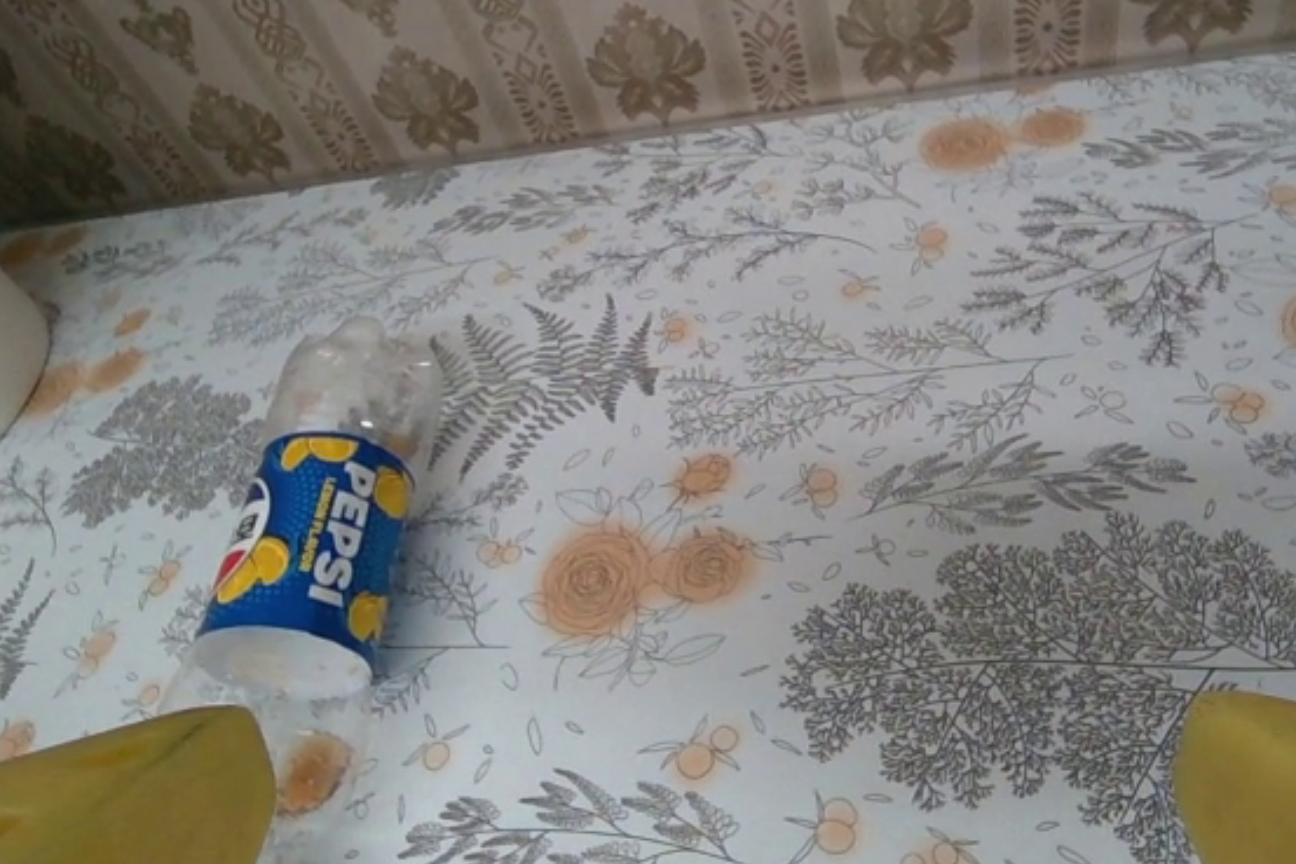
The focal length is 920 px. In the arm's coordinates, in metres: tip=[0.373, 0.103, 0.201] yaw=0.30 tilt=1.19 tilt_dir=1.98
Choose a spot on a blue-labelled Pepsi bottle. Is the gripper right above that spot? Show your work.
Blue-labelled Pepsi bottle: at (308, 537)
Where the gripper would land: below the picture
Gap right in the picture ≈ -0.171 m
Gap up in the picture ≈ 0.135 m
Picture right, in the arm's axes = (cos(yaw), sin(yaw)) = (cos(0.30), sin(0.30)) = (0.955, 0.296)
Picture up, in the arm's axes = (-sin(yaw), cos(yaw)) = (-0.296, 0.955)
Move = gap right × picture right + gap up × picture up = -0.171 × (0.955, 0.296) + 0.135 × (-0.296, 0.955) = (-0.203, 0.078) m
New position = tip + move = (0.373, 0.103) + (-0.203, 0.078) = (0.170, 0.181) m
Distance to move = √((-0.203)² + 0.078²) = 0.217 m
Lined up (within 0.02 m)? 0.217 ≥ 0.02, so no
